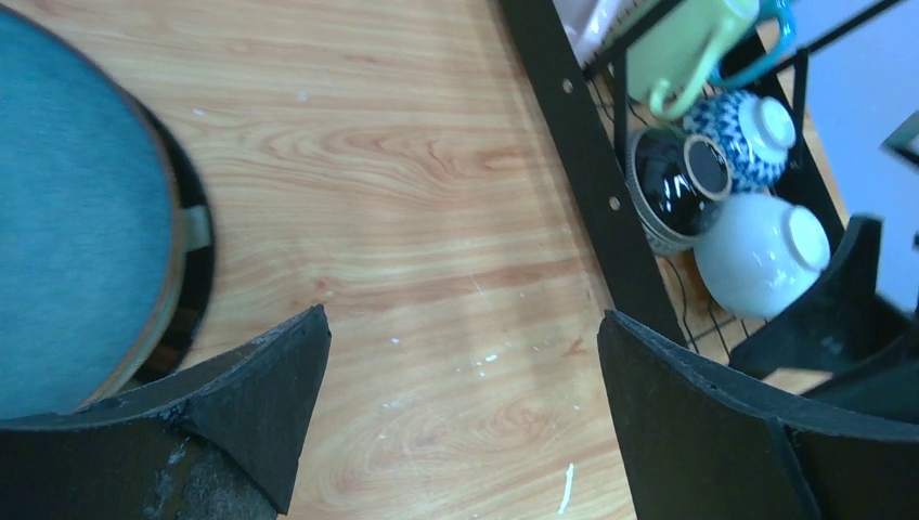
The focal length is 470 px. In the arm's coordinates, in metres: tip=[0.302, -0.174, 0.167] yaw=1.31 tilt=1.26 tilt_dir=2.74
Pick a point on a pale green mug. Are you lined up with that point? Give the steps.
Pale green mug: at (677, 51)
Spot straight below the gripper: (354, 369)
Error right in the image ≈ 0.229 m
Error up in the image ≈ 0.268 m
Image right, in the arm's axes = (cos(yaw), sin(yaw)) = (cos(1.31), sin(1.31)) = (0.258, 0.966)
Image up, in the arm's axes = (-sin(yaw), cos(yaw)) = (-0.966, 0.258)
Move = error right × image right + error up × image up = 0.229 × (0.258, 0.966) + 0.268 × (-0.966, 0.258) = (-0.200, 0.290) m
Target = tip + move = (0.302, -0.174) + (-0.200, 0.290) = (0.102, 0.116) m
Length of the move = √((-0.200)² + 0.290²) = 0.352 m
Lined up (within 0.02 m)? 0.352 ≥ 0.02, so no
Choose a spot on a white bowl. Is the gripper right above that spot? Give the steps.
White bowl: at (761, 251)
Spot straight below the gripper: (354, 369)
Error right in the image ≈ 0.304 m
Error up in the image ≈ 0.104 m
Image right, in the arm's axes = (cos(yaw), sin(yaw)) = (cos(1.31), sin(1.31)) = (0.258, 0.966)
Image up, in the arm's axes = (-sin(yaw), cos(yaw)) = (-0.966, 0.258)
Move = error right × image right + error up × image up = 0.304 × (0.258, 0.966) + 0.104 × (-0.966, 0.258) = (-0.022, 0.320) m
Target = tip + move = (0.302, -0.174) + (-0.022, 0.320) = (0.280, 0.146) m
Length of the move = √((-0.022)² + 0.320²) = 0.321 m
Lined up (within 0.02 m)? 0.321 ≥ 0.02, so no
